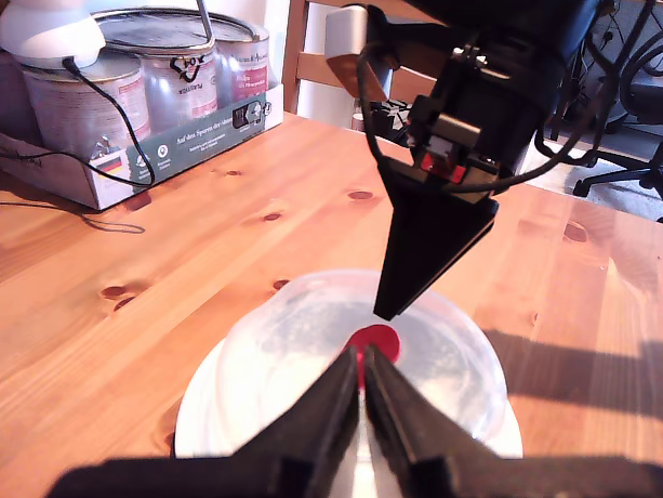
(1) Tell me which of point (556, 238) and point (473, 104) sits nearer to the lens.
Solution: Point (473, 104).
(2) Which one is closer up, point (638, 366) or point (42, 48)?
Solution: Point (638, 366).
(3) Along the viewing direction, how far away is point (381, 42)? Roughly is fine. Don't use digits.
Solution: Two hundred seventy-one millimetres.
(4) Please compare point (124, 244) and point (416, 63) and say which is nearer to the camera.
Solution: Point (416, 63).
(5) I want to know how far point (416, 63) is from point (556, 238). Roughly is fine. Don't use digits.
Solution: Three hundred fourteen millimetres.
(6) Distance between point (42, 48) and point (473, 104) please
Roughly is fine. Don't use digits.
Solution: Three hundred eighty-three millimetres.
